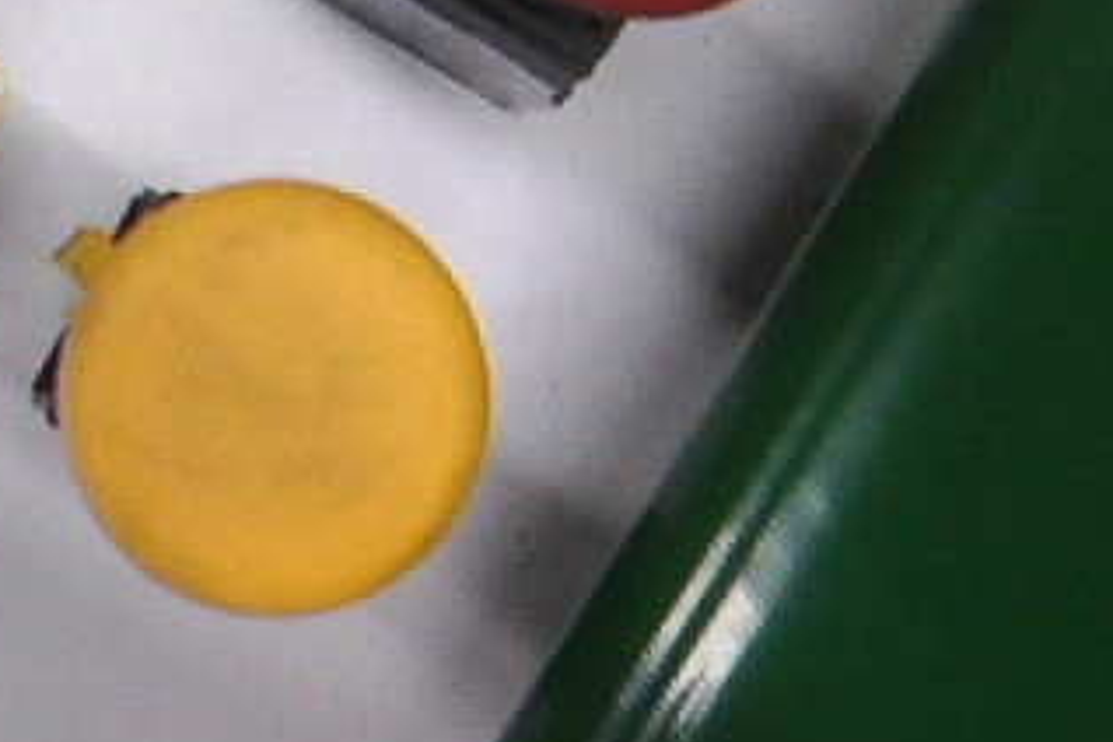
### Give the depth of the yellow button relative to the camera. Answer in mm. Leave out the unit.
149

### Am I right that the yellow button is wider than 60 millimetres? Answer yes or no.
No.

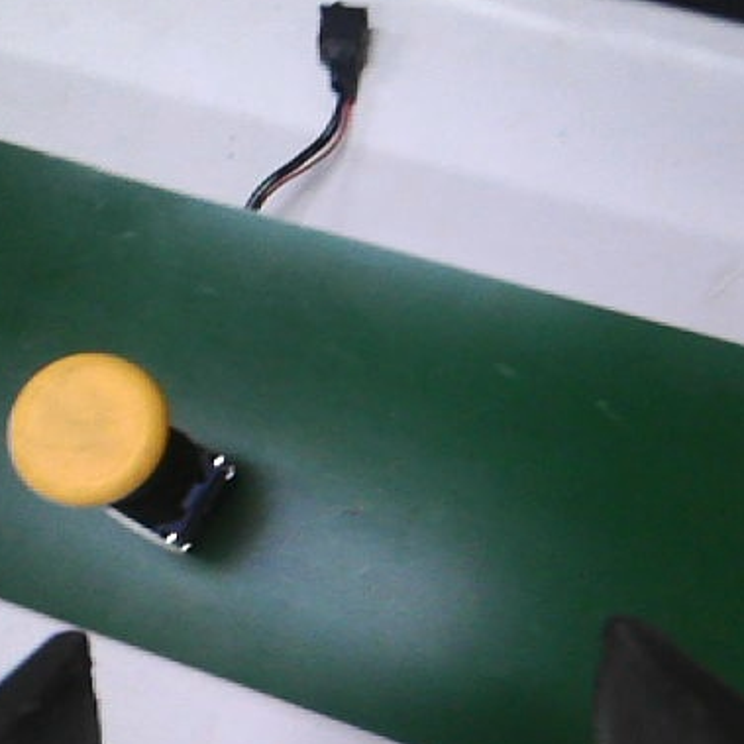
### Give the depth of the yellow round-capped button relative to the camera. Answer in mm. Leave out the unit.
218

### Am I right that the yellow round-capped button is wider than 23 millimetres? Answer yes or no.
Yes.

